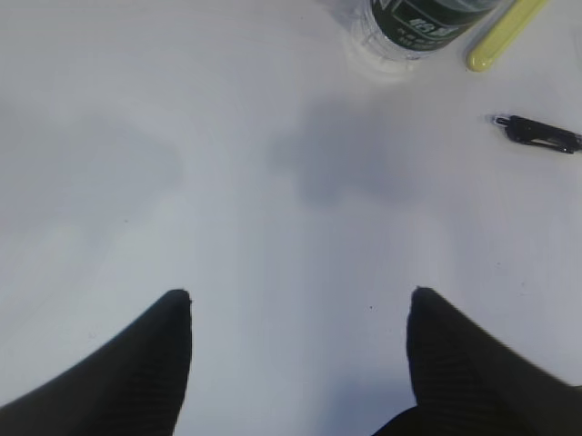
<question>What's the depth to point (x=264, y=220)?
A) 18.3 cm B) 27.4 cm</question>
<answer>B</answer>
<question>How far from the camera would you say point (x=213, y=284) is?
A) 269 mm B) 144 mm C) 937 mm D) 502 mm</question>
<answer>A</answer>
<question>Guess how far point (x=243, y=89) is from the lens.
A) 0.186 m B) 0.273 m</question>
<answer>B</answer>
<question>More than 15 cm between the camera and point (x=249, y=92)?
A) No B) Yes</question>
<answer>B</answer>
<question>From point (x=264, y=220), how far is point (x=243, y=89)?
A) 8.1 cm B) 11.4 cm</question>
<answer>A</answer>
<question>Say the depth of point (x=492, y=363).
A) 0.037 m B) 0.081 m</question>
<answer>B</answer>
